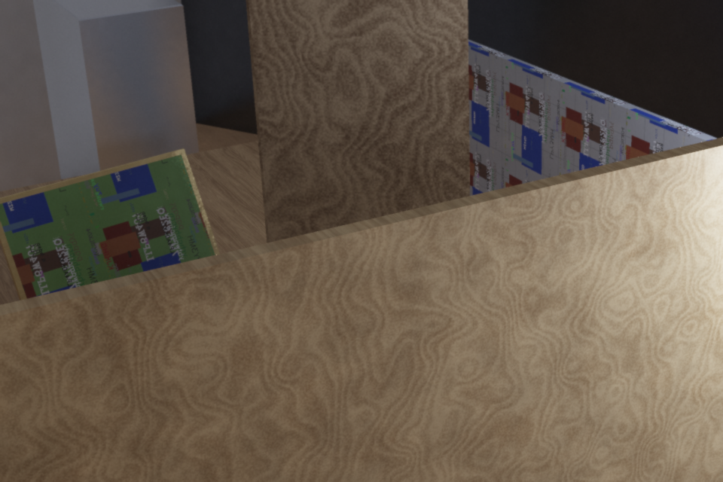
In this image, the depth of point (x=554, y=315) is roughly 4.0 feet.
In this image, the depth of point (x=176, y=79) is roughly 11.6 feet.
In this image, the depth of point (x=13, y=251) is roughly 6.1 feet.
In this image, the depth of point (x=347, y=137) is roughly 4.7 feet.
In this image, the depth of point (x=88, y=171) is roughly 12.1 feet.
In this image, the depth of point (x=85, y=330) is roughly 3.3 feet.
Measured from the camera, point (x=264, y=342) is 3.6 feet away.
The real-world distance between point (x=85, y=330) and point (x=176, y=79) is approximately 8.5 feet.
